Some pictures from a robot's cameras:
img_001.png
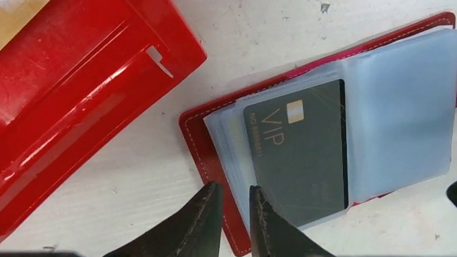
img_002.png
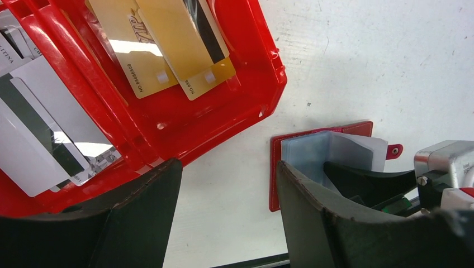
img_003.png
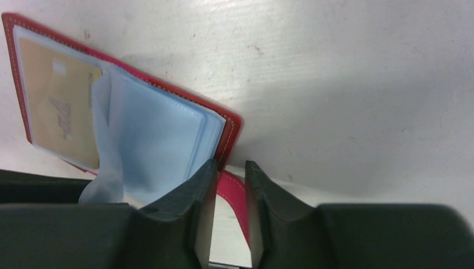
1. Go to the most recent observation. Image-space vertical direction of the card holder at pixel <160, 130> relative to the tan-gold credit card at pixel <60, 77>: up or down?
down
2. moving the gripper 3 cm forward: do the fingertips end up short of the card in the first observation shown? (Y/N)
Y
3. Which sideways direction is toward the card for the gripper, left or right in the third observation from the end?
right
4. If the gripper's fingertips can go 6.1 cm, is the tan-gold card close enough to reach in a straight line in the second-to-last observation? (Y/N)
N
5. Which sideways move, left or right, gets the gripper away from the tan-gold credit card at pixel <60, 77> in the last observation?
right
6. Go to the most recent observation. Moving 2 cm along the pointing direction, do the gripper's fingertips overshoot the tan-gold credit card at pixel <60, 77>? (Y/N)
N
